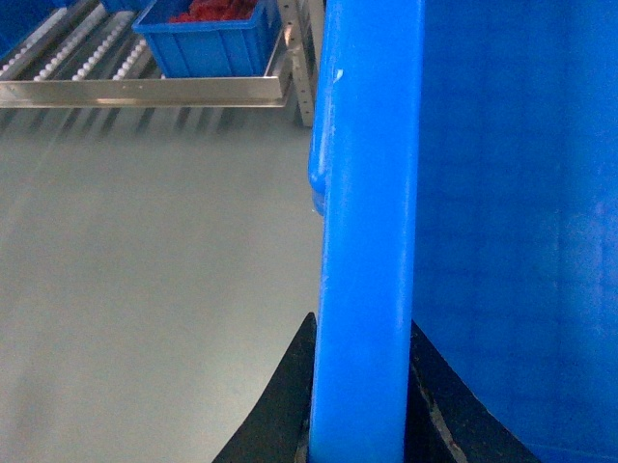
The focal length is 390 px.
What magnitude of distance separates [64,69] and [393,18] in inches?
68.23

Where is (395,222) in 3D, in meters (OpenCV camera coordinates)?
(0.013, -0.003, 0.068)

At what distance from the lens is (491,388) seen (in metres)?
0.202

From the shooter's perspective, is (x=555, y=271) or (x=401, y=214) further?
(x=555, y=271)

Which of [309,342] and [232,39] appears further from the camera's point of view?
[232,39]

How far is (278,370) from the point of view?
7.4cm

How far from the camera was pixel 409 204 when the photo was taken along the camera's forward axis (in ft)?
0.225

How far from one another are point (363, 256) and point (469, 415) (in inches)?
1.25

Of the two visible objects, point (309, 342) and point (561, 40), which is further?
point (561, 40)

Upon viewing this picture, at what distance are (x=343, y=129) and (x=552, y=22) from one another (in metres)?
0.239

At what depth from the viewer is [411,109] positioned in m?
0.071

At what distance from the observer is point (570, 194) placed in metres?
0.219

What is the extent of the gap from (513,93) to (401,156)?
20.3 centimetres

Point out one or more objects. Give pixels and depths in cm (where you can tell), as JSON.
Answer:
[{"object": "small bin", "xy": [208, 43], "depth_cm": 106.7}, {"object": "shelf", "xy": [145, 92]}]

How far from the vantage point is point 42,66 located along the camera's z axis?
54.91 inches

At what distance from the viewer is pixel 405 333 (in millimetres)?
67

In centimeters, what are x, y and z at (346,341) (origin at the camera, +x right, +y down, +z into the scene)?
(0.5, 1.7, 6.6)

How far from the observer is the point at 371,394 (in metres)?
0.065
